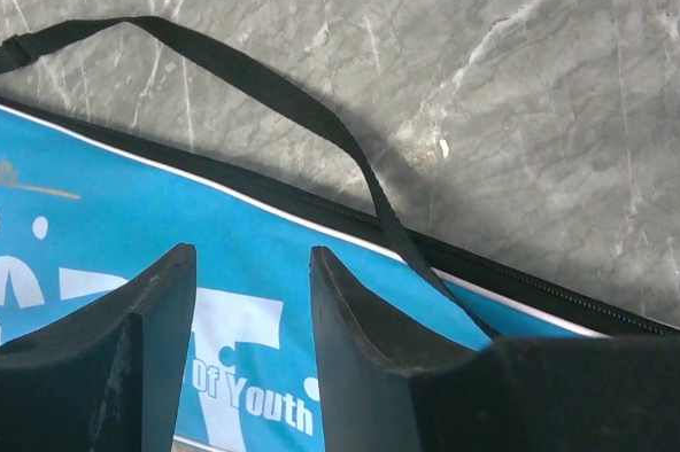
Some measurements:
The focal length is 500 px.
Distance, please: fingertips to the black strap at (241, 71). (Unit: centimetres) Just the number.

15.9

